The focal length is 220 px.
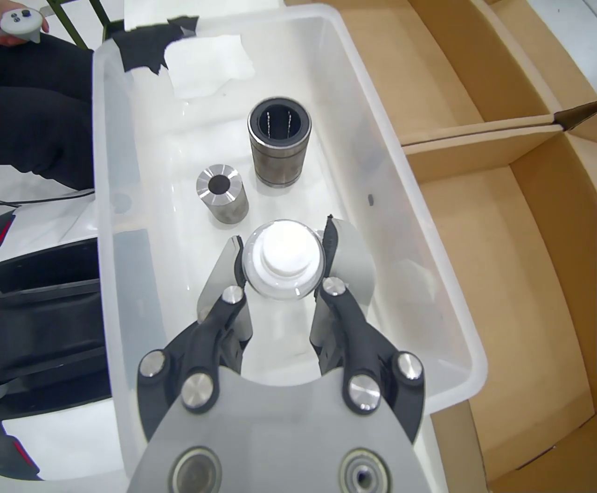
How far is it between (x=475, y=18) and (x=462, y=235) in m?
0.27

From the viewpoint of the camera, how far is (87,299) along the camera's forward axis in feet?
1.59

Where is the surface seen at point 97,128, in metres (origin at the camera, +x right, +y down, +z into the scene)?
(-0.127, -0.071, 0.140)

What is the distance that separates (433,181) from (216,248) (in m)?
0.25

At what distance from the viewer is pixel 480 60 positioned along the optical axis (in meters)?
0.25

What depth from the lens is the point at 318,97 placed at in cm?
23.5

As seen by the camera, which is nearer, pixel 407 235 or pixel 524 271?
pixel 407 235

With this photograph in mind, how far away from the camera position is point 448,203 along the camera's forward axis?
0.24m

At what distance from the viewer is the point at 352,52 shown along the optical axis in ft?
0.54

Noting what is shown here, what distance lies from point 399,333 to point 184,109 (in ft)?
0.99

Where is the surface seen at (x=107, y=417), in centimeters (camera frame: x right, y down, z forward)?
(-32.5, 32.3, 36.5)

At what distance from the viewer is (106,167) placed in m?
0.14

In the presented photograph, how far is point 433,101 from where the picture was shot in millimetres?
272

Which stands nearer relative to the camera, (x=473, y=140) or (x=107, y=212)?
(x=107, y=212)

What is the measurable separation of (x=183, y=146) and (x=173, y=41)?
0.325 feet

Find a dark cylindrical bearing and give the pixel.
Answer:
[278,139]

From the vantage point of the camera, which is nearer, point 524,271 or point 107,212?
point 107,212

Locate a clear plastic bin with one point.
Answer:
(401, 154)

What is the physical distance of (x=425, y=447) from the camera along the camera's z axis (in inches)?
7.20

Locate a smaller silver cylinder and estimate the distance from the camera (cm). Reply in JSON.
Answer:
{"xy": [220, 191], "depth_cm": 19.5}
